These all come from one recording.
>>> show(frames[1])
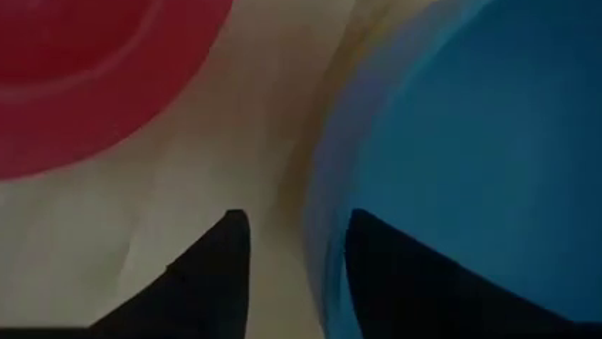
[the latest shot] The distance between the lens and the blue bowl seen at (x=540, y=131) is 16.8cm.
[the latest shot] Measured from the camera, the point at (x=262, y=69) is 15.6cm away.
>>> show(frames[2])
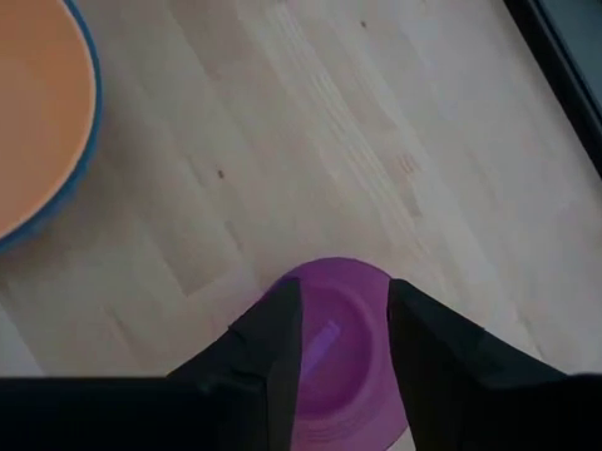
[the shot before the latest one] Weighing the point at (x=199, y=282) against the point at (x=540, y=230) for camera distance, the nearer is the point at (x=199, y=282).
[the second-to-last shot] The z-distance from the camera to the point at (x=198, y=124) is 15.5cm.
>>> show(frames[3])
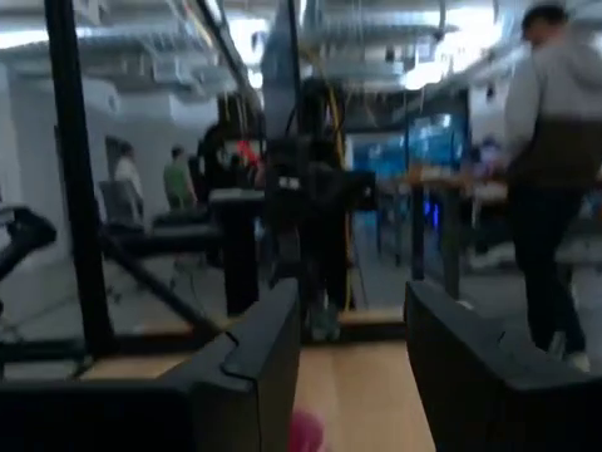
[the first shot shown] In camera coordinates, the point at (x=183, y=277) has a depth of 7.0cm.
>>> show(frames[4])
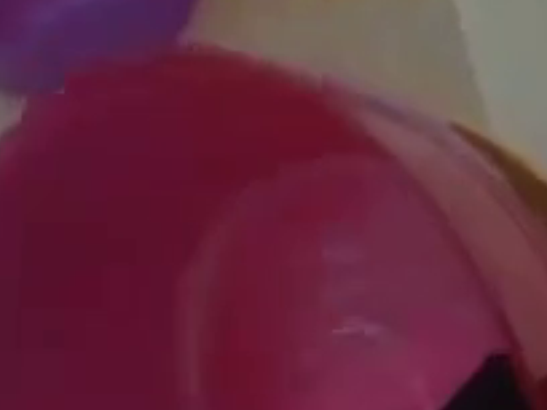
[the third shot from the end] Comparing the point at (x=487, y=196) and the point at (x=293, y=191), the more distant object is the point at (x=487, y=196).
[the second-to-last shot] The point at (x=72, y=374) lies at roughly 68.0cm from the camera.
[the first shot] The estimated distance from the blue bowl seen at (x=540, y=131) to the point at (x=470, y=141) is 2.5cm.
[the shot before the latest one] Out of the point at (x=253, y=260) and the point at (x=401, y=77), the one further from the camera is the point at (x=401, y=77).
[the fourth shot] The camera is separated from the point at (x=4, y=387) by 19.6cm.
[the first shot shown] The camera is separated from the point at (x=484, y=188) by 17.5cm.
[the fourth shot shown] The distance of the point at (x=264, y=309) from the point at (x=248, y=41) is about 16.4cm.
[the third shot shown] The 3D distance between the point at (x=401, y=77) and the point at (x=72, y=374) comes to 485.8cm.
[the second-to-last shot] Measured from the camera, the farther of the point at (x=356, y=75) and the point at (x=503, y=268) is the point at (x=356, y=75).
